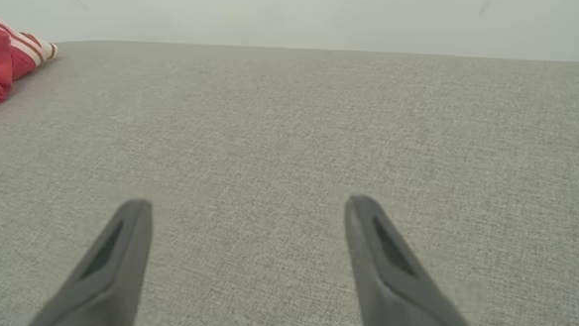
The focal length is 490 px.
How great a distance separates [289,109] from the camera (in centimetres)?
34.7

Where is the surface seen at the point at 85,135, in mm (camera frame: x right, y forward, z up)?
(-150, 354, 21)

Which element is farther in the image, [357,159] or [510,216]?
[357,159]

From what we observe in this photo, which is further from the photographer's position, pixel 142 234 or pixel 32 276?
pixel 32 276

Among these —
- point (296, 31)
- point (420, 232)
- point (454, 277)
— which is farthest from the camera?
point (296, 31)

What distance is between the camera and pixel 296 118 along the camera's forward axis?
0.335 metres

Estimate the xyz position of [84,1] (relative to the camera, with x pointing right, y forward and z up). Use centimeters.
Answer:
(-32.1, 76.7, 25.4)

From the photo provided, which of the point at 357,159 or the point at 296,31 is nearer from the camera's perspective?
the point at 357,159

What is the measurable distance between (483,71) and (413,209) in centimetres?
18.7

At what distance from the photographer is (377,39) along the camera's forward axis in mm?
612

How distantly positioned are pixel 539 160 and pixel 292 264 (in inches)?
5.68

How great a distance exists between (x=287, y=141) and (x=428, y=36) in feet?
1.135

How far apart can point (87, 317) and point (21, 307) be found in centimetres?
18.3

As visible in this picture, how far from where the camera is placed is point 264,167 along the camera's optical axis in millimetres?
288

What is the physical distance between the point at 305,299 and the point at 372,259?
0.392 feet

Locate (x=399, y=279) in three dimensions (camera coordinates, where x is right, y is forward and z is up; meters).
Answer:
(0.020, 0.086, -0.021)

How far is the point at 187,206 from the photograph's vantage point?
10.51 inches

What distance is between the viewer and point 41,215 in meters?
0.280

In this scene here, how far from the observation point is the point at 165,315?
20.9cm

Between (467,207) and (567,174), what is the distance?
5.6 centimetres

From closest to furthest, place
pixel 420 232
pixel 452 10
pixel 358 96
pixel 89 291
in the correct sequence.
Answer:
1. pixel 89 291
2. pixel 420 232
3. pixel 358 96
4. pixel 452 10

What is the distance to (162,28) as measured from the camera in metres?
0.733

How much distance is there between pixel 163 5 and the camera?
713mm
